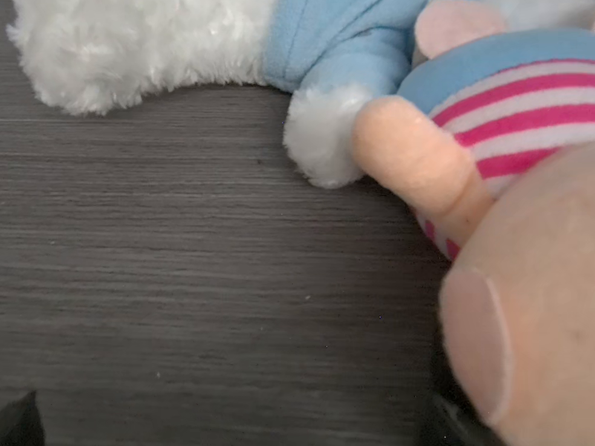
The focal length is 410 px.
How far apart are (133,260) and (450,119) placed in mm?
129

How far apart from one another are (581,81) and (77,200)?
192 mm

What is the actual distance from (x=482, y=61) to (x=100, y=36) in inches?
5.36

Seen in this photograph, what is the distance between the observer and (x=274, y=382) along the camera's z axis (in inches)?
5.90

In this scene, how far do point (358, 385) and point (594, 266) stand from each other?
0.285 feet

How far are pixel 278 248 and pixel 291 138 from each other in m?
0.045

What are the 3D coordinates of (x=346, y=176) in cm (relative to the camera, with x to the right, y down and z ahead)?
(1.8, -1.8, 17.3)

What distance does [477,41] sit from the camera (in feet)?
0.495

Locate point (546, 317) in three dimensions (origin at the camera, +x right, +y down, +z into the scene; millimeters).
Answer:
(46, 17, 90)

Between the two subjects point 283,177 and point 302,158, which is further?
point 283,177

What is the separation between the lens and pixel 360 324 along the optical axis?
166mm

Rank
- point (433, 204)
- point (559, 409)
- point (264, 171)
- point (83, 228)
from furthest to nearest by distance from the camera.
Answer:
point (264, 171), point (83, 228), point (433, 204), point (559, 409)

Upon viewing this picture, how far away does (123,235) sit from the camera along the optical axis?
0.171 meters

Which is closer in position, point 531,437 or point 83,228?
point 531,437

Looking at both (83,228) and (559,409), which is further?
(83,228)

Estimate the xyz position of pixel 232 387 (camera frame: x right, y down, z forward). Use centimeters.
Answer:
(-2.4, 5.5, 14.7)

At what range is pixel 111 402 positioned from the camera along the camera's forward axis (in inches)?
5.38

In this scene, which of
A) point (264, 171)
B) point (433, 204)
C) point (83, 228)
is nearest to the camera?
point (433, 204)

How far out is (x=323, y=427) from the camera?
0.477 ft

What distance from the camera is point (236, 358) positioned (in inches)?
5.98

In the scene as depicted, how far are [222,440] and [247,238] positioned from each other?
7.5 centimetres

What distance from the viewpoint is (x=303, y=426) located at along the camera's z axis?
144 millimetres

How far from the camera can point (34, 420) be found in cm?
9.2
